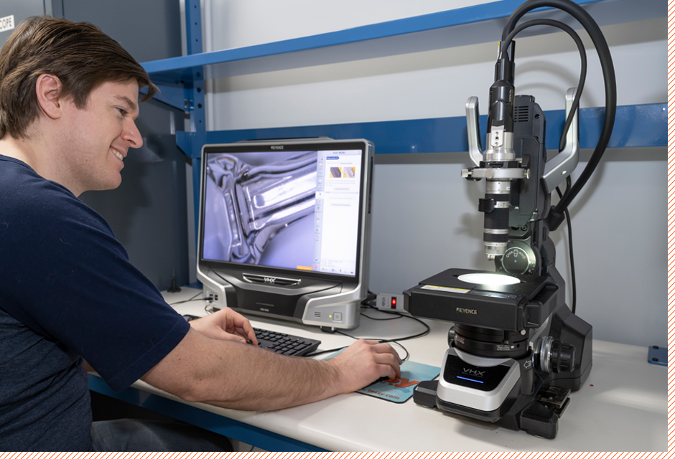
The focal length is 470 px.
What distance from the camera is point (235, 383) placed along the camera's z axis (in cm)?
78

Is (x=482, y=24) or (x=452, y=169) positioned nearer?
(x=482, y=24)

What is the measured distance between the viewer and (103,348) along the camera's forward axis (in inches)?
26.9

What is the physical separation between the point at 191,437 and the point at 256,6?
1.42 meters

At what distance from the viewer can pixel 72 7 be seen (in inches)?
55.4

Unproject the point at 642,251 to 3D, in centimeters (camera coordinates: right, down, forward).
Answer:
(79, 6, 122)

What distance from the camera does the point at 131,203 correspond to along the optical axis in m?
1.59

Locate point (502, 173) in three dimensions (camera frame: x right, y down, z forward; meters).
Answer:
(0.28, -0.10, 0.79)

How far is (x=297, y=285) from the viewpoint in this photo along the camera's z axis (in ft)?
4.32

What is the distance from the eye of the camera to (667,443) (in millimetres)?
715

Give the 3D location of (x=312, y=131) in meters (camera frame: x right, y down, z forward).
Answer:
(-0.08, -0.32, 1.54)

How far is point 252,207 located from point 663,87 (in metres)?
1.12

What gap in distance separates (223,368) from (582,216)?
3.38 ft

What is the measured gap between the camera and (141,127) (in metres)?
1.60

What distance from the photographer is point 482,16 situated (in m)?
1.02

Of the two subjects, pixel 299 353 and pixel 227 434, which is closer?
pixel 227 434

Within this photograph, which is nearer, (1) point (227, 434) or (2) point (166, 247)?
(1) point (227, 434)

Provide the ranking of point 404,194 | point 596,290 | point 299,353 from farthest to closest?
point 404,194, point 596,290, point 299,353

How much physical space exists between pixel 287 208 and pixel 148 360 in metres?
0.70

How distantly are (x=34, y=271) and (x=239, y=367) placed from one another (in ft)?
1.12

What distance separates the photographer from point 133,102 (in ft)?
3.34

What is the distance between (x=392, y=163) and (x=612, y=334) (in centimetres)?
81

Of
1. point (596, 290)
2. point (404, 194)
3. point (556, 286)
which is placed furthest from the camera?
point (404, 194)
